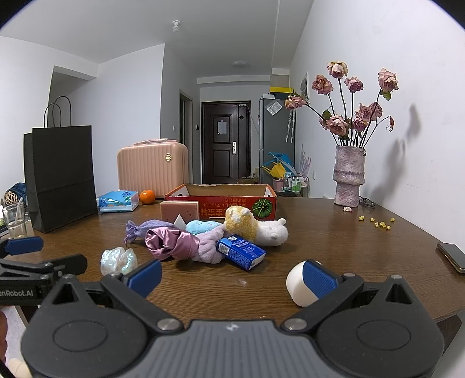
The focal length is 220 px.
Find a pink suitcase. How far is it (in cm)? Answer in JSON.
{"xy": [155, 164], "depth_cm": 82.1}
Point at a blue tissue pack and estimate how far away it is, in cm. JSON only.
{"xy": [238, 249], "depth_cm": 36.1}
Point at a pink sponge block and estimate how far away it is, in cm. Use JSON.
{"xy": [188, 209], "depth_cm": 53.0}
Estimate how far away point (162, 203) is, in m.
0.533
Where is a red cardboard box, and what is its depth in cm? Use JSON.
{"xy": [215, 198], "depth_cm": 60.1}
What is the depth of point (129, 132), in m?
2.866
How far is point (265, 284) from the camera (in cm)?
31.9
